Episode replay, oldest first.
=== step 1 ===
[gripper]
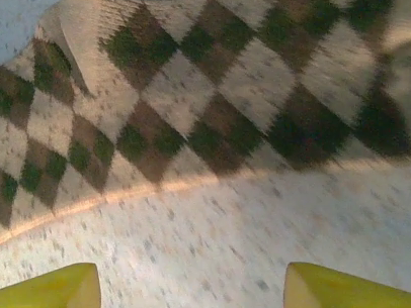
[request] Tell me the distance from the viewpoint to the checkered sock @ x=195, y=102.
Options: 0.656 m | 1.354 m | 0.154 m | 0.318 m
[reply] 0.154 m
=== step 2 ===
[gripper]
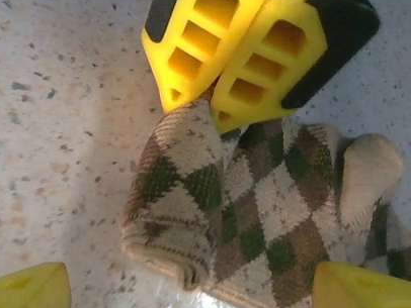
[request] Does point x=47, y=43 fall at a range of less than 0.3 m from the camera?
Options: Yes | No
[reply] Yes
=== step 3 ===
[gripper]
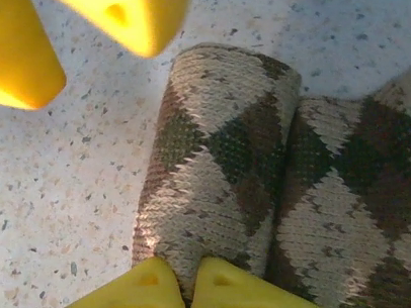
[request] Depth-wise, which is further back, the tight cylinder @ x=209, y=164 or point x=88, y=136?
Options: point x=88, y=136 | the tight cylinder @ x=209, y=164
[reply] point x=88, y=136
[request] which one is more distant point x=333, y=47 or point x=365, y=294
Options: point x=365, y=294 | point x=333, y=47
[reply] point x=333, y=47
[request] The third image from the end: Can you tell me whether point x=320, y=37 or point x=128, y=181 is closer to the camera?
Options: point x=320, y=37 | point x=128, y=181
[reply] point x=320, y=37
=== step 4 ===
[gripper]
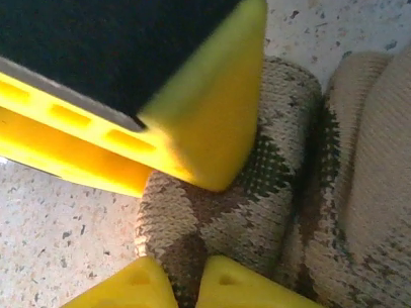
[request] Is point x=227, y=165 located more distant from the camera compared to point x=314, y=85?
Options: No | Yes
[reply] No
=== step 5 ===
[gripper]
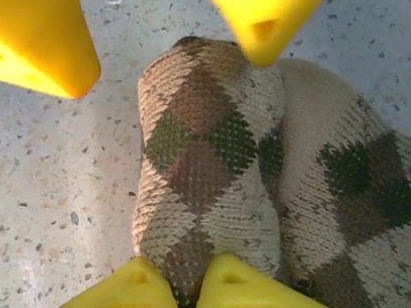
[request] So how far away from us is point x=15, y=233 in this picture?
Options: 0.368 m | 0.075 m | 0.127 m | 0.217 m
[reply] 0.127 m
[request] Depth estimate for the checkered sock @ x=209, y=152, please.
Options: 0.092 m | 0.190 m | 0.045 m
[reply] 0.092 m
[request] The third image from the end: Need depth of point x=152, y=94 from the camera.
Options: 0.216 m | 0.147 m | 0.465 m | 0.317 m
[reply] 0.147 m
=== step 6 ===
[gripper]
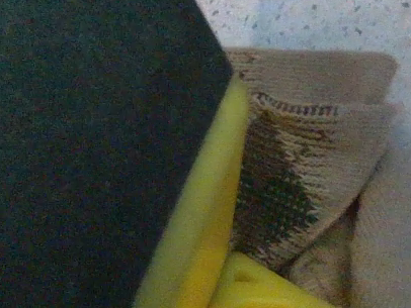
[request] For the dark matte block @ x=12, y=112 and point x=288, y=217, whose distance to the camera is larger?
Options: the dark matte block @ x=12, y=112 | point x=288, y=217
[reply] point x=288, y=217
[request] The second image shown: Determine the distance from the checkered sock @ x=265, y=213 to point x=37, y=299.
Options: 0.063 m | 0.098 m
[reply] 0.098 m
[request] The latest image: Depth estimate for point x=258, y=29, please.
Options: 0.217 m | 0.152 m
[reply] 0.152 m
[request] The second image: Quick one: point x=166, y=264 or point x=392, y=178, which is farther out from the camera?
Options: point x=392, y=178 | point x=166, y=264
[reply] point x=392, y=178
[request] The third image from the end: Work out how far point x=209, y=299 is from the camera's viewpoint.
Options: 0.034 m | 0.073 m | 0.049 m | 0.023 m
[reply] 0.073 m
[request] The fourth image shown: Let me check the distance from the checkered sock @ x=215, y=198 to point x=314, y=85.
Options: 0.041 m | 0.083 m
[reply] 0.041 m
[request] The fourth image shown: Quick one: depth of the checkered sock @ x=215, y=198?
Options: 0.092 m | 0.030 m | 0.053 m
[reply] 0.092 m
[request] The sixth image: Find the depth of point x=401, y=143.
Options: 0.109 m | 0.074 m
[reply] 0.109 m
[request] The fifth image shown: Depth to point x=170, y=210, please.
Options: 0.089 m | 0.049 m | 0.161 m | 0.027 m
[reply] 0.089 m
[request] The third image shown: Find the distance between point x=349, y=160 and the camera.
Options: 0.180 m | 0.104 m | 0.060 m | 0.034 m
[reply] 0.104 m
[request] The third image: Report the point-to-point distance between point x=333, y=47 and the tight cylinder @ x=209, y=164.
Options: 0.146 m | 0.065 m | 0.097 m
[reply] 0.065 m
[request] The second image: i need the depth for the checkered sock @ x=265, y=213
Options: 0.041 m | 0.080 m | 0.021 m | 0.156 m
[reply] 0.156 m
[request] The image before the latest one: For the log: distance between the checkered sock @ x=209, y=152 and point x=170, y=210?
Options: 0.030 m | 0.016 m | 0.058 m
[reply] 0.016 m
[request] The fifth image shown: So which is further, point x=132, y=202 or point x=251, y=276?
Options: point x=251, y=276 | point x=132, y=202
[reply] point x=132, y=202
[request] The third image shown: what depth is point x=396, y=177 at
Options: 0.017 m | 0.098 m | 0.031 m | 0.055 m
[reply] 0.098 m
